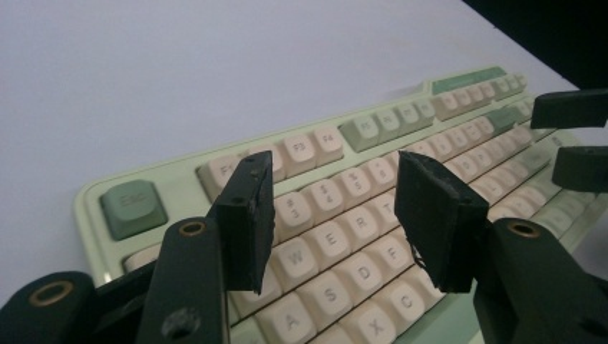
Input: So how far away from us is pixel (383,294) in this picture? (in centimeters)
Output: ~13.0 centimeters.
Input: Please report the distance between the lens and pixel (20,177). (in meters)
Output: ~0.144 meters.
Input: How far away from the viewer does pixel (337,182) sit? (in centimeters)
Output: ~15.1 centimeters.
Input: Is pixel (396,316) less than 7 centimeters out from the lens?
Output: Nope.
